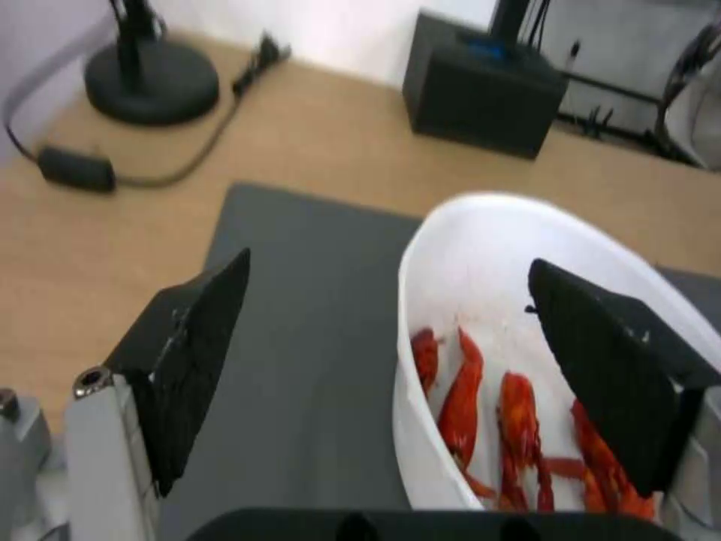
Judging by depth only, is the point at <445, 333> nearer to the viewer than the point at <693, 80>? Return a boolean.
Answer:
True
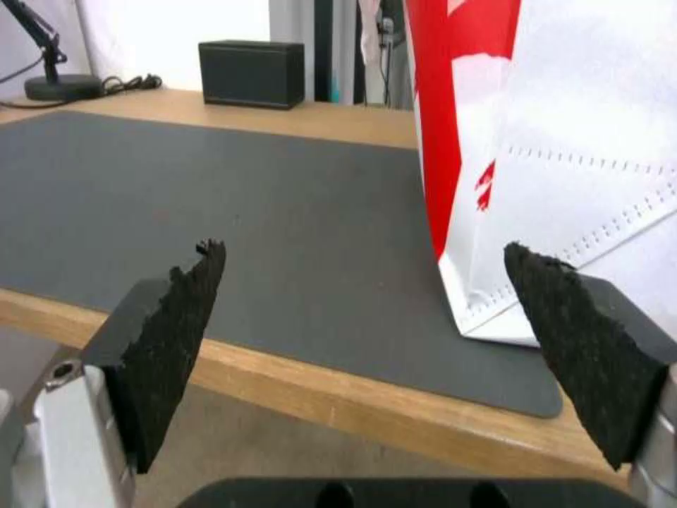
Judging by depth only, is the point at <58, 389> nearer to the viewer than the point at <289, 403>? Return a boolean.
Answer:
True
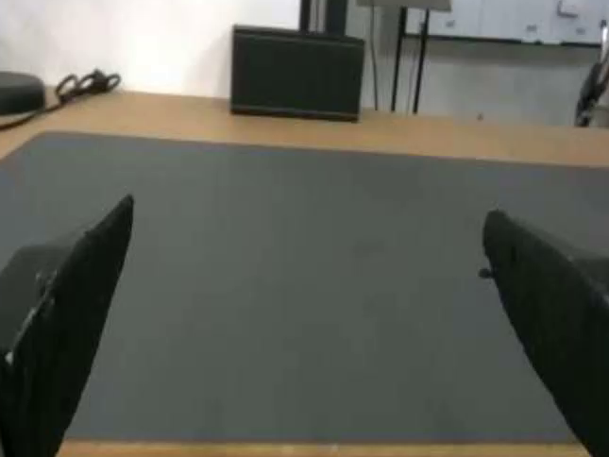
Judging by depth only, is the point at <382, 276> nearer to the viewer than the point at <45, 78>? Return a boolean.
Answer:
True
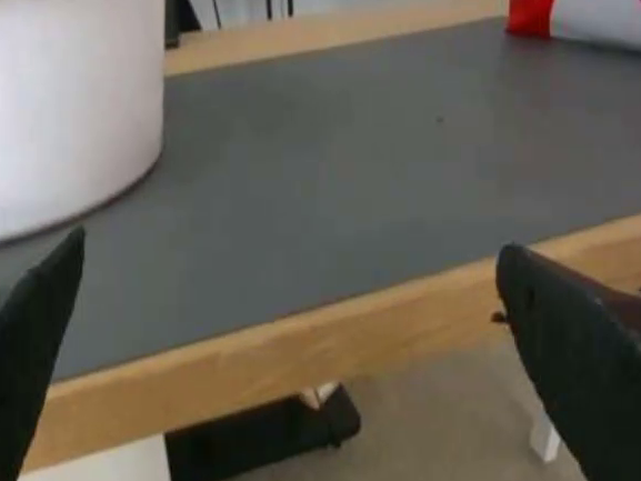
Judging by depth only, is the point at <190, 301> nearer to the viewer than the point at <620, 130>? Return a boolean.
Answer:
True
